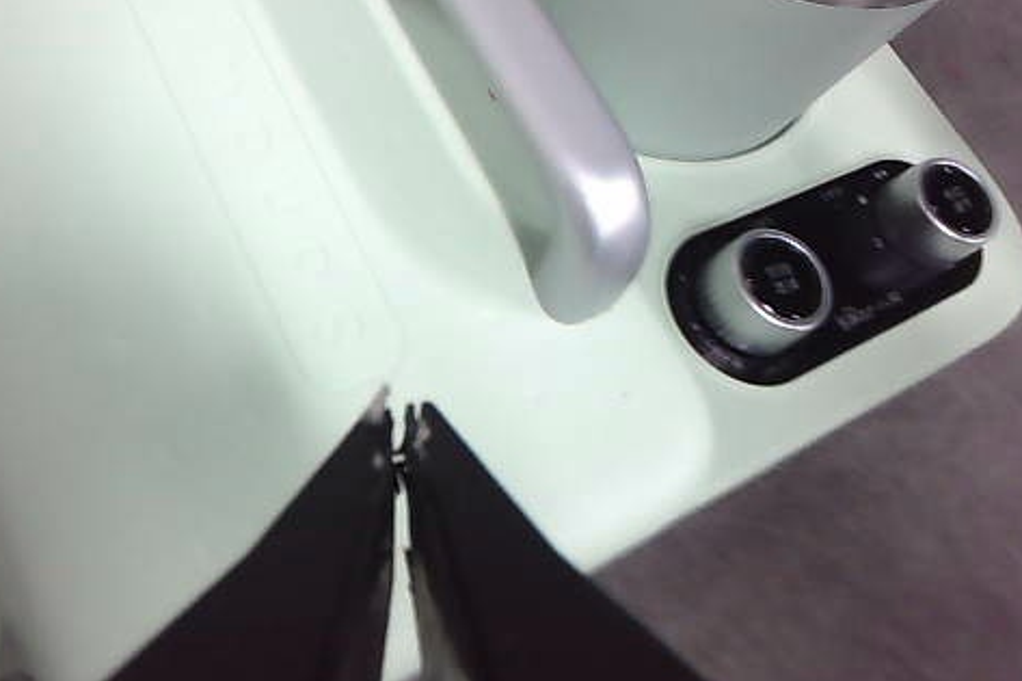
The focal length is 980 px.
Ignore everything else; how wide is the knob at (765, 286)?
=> I'd say 0.038 meters.
